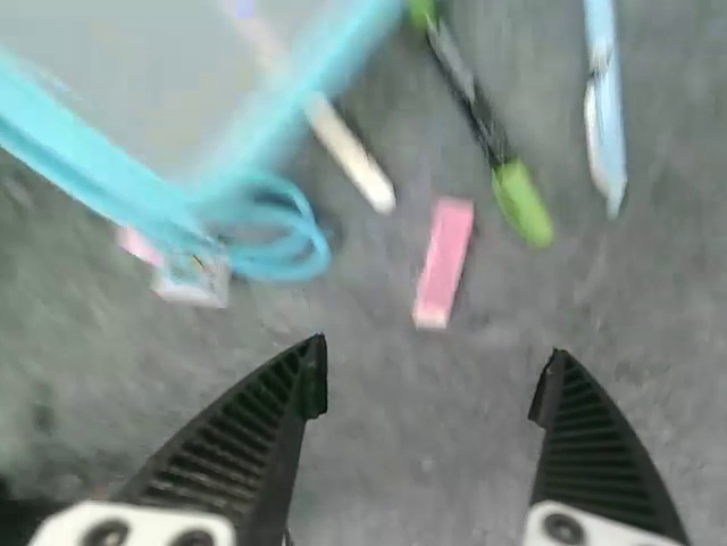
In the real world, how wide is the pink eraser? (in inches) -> 0.7
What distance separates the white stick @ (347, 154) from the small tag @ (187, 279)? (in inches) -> 3.8
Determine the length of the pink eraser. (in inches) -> 2.5
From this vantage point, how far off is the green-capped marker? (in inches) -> 9.2
